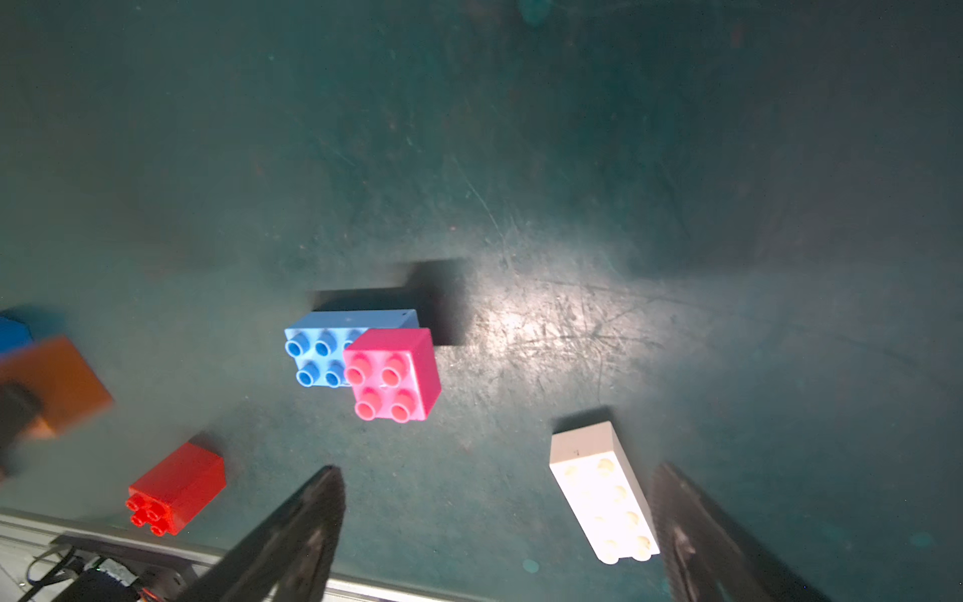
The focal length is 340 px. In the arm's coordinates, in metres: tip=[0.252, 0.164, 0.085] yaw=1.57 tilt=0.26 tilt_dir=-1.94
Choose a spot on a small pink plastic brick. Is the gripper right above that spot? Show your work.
Small pink plastic brick: pixel (389, 360)
Spot straight below the gripper: (526, 348)
Gap right in the picture ≈ -0.050 m
Gap up in the picture ≈ 0.010 m (as if seen from straight overhead; perspective puts the point's pixel below the landing spot)
Picture right, in the arm's axes = (cos(yaw), sin(yaw)) = (cos(1.57), sin(1.57)) = (0.001, 1.000)
Picture up, in the arm's axes = (-sin(yaw), cos(yaw)) = (-1.000, 0.001)
Move = gap right * picture right + gap up * picture up = -0.050 * (0.001, 1.000) + 0.010 * (-1.000, 0.001) = (-0.010, -0.050) m
Goal = tip + move = (0.252, 0.164) + (-0.010, -0.050) = (0.242, 0.114) m
Distance to move = sqrt((-0.010)^2 + (-0.050)^2) = 0.051 m
Lined up (within 0.02 m)? 0.051 >= 0.02, so no
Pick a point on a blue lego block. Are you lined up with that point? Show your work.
Blue lego block: pixel (322, 333)
Spot straight below the gripper: (526, 348)
Gap right in the picture ≈ -0.097 m
Gap up in the picture ≈ 0.005 m
Picture right, in the arm's axes = (cos(yaw), sin(yaw)) = (cos(1.57), sin(1.57)) = (0.001, 1.000)
Picture up, in the arm's axes = (-sin(yaw), cos(yaw)) = (-1.000, 0.001)
Move = gap right * picture right + gap up * picture up = -0.097 * (0.001, 1.000) + 0.005 * (-1.000, 0.001) = (-0.005, -0.097) m
Goal = tip + move = (0.252, 0.164) + (-0.005, -0.097) = (0.247, 0.067) m
Distance to move = sqrt((-0.005)^2 + (-0.097)^2) = 0.097 m
Lined up (within 0.02 m)? 0.097 >= 0.02, so no
